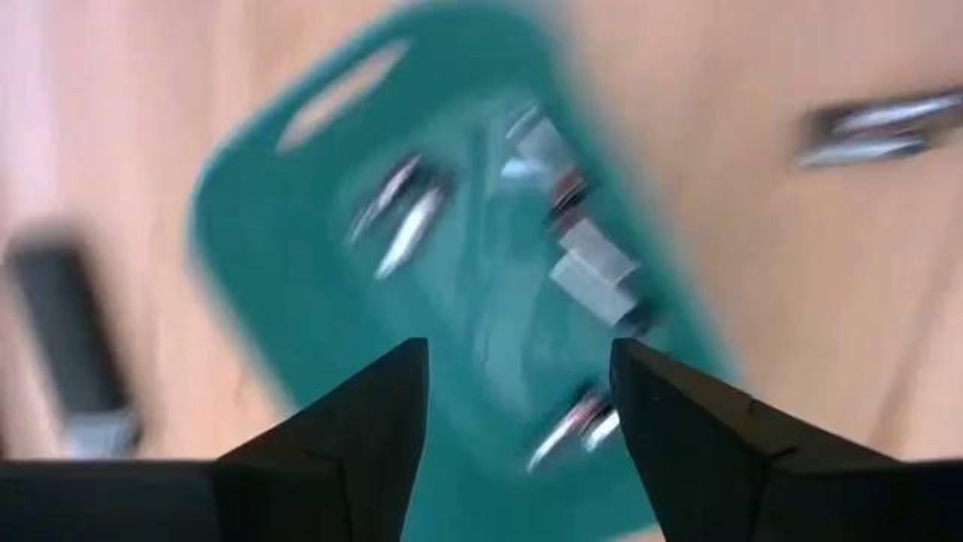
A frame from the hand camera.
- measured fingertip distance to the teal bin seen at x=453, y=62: 12 cm
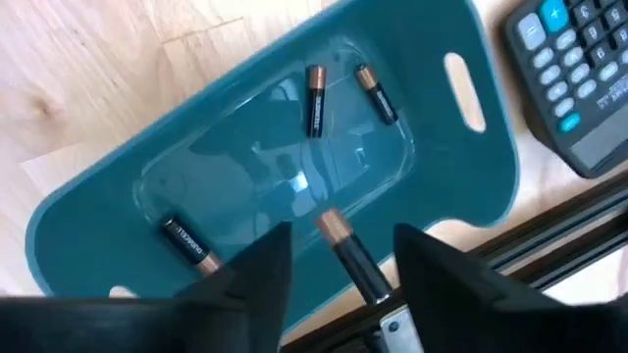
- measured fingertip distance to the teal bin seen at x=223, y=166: 12 cm
